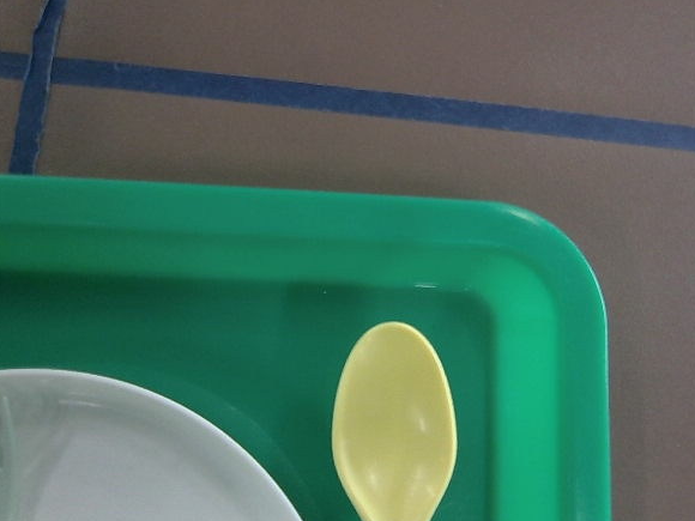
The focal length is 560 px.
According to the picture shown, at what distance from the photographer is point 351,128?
0.674 feet

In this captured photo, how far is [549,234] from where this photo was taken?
0.549ft

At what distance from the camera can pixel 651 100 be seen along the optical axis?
214 mm

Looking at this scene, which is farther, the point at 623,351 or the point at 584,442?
the point at 623,351

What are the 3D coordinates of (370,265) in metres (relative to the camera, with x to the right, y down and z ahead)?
(0.008, 0.002, 0.182)

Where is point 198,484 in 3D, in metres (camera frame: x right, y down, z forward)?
(-0.045, 0.067, 0.168)

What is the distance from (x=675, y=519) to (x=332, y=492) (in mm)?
121

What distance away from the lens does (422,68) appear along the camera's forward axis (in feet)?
0.687

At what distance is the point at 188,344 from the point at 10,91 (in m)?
0.111

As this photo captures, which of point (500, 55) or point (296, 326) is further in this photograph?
point (500, 55)

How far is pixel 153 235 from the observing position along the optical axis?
0.536 ft

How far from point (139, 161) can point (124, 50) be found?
41 millimetres

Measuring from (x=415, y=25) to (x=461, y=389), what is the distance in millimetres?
135

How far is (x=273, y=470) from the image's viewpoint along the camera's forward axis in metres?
0.181

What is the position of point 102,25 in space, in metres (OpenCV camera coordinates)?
(-0.088, -0.085, 0.203)

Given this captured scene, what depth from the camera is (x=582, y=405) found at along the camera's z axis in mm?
160

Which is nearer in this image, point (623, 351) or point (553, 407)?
point (553, 407)

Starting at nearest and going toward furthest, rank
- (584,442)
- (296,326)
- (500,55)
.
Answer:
(584,442) < (296,326) < (500,55)

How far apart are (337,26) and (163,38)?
0.208ft

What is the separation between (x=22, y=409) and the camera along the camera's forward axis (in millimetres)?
163

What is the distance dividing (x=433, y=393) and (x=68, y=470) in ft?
0.364

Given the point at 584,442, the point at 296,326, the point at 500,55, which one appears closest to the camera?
the point at 584,442

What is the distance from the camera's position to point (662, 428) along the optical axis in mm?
196
